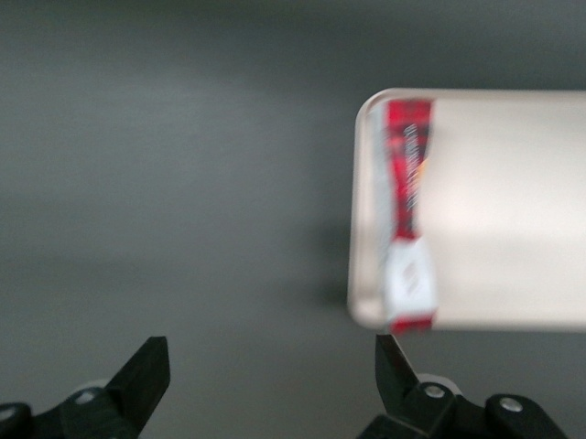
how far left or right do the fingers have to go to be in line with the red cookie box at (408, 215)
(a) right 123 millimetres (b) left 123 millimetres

a

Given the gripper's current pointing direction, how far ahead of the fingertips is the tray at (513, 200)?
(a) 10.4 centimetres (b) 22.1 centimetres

b

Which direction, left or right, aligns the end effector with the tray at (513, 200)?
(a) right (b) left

a

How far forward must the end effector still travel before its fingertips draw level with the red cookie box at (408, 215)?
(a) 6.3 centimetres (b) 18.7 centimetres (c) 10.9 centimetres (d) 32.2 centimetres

b

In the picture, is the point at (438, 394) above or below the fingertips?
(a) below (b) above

a

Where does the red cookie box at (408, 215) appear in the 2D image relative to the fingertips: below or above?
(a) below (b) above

b

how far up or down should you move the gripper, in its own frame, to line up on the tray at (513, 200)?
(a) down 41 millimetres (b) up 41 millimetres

b

